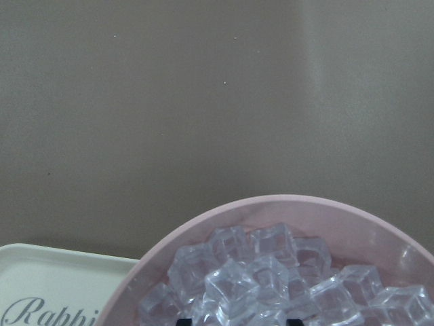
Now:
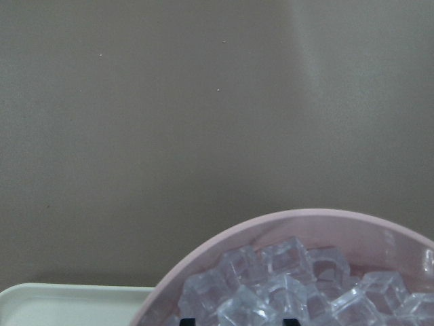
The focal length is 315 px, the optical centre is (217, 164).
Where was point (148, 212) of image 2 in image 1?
[145, 190]
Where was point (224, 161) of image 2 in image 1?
[223, 151]
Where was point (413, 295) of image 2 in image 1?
[387, 288]
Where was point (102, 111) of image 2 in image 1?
[111, 89]
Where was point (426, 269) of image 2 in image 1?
[402, 264]
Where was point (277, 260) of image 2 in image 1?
[264, 243]
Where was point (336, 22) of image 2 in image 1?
[344, 33]
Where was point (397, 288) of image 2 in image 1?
[372, 282]
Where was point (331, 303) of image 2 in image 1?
[311, 289]
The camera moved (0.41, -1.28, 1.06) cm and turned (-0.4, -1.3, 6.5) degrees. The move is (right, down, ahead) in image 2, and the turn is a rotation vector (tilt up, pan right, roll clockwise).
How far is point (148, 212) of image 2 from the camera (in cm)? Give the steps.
In image 1: (145, 190)
Lens distortion: small
Without the rotation = (145, 190) rotated by (0.4, 1.3, -6.5) degrees = (156, 195)
Disparity in y = 195 - 212 = -17 px
Pixels from centre = 195 - 164 = 31 px
Depth = (focal length * move down - pixels from centre * move ahead) / disparity = (315 * (-1.28) - 31 * 1.06) / (-17) = (-403.2 - 32.86) / (-17) = -436.06 / (-17) = 25.7 cm
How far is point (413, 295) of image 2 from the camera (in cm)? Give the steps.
In image 1: (387, 288)
Lens distortion: small
Without the rotation = (387, 288) rotated by (0.4, 1.3, -6.5) degrees = (409, 266)
Disparity in y = 266 - 295 = -29 px
Pixels from centre = 266 - 164 = 102 px
Depth = (focal length * move down - pixels from centre * move ahead) / disparity = (315 * (-1.28) - 102 * 1.06) / (-29) = (-403.2 - 108.12) / (-29) = -511.32 / (-29) = 17.6 cm
